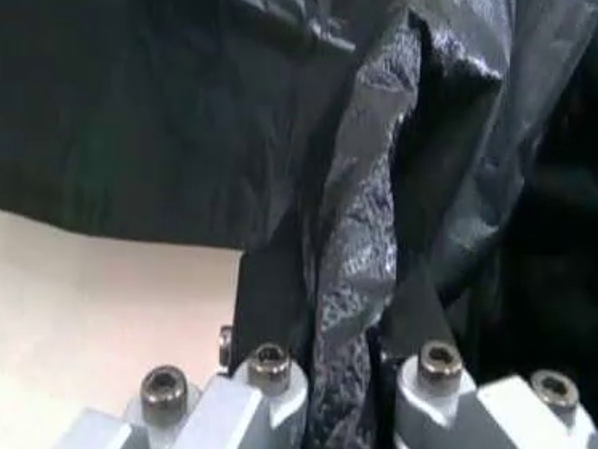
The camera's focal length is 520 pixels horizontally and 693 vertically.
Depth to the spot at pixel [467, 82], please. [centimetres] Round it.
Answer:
approx. 13 cm
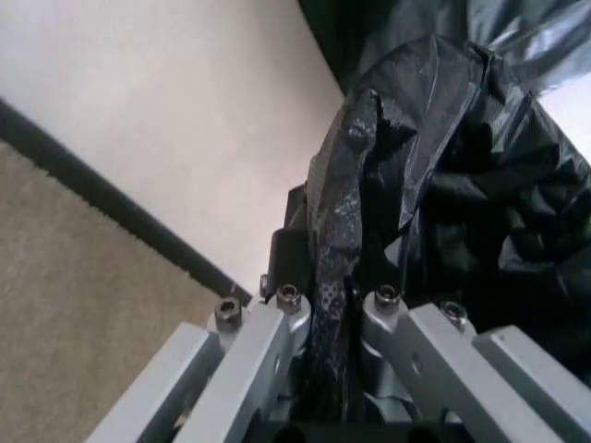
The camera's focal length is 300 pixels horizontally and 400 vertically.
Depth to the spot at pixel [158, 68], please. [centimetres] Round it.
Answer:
approx. 33 cm
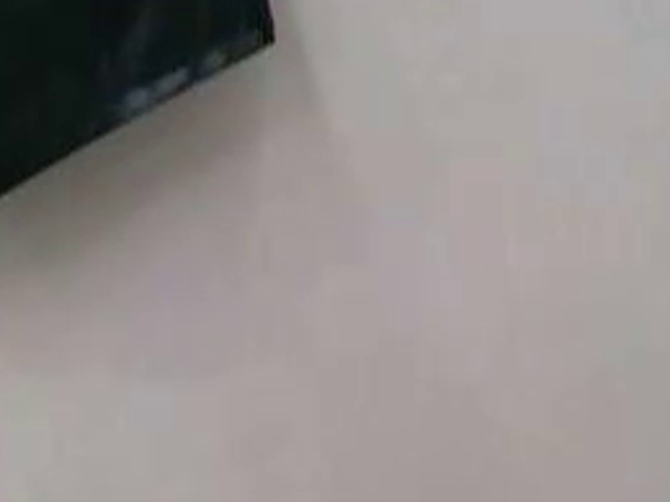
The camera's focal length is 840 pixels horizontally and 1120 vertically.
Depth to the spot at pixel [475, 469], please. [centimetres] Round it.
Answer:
approx. 62 cm
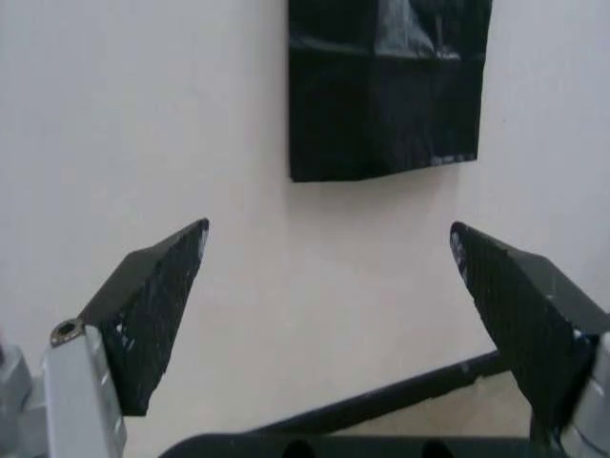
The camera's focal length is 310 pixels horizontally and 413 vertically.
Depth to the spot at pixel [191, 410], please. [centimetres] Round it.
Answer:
approx. 51 cm
